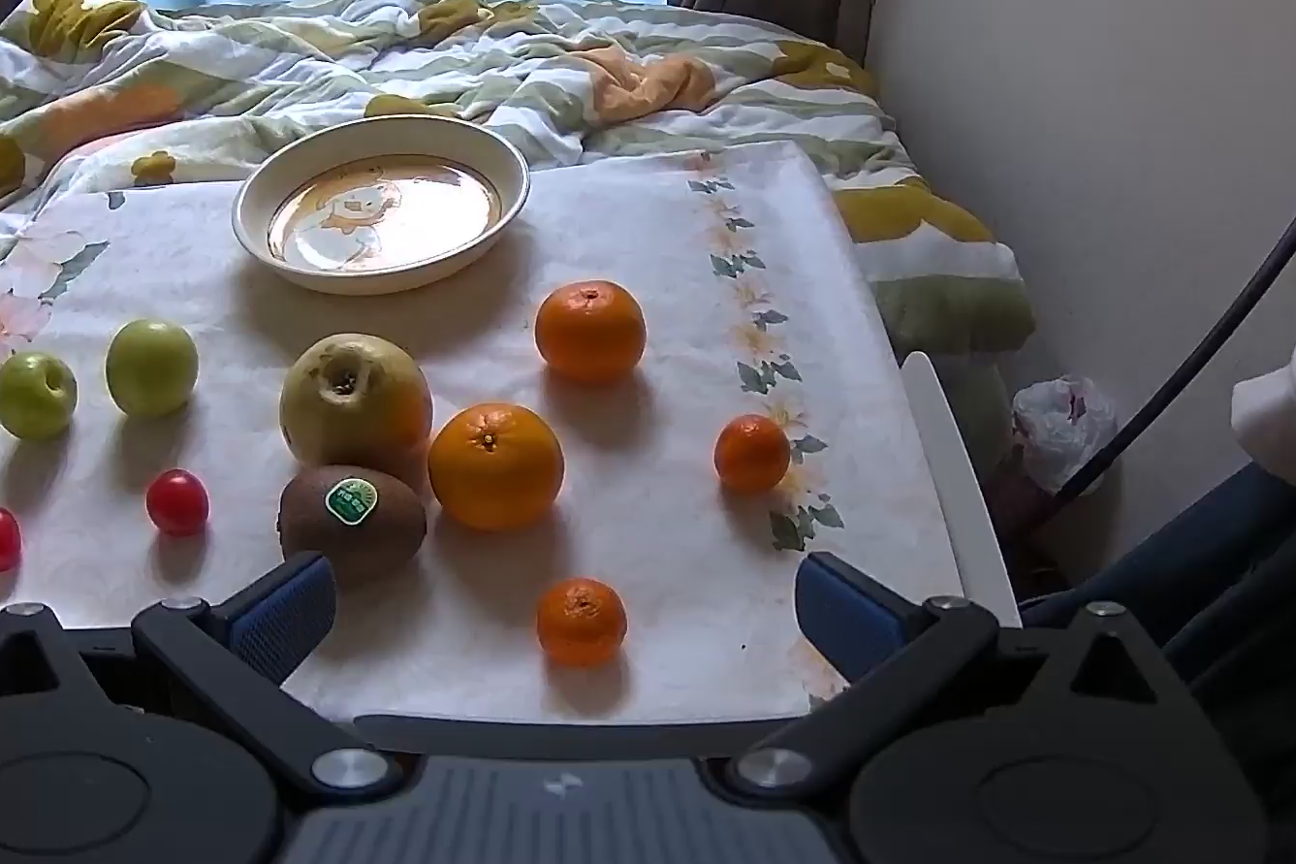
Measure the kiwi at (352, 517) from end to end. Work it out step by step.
Real span ≈ 4.7 cm
Edges: (352, 466), (352, 584)
Span in the image = 584 - 466 = 118 px
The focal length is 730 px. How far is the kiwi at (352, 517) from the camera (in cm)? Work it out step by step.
Depth = focal length * real span / span in the image = 730 * 4.7 / 118 = 29.1 cm
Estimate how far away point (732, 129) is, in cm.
92.9
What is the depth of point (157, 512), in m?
0.290
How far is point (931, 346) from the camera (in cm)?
60.8
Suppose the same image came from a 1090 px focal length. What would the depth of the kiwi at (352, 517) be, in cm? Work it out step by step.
Depth = focal length * real span / span in the image = 1090 * 4.7 / 118 = 43.4 cm
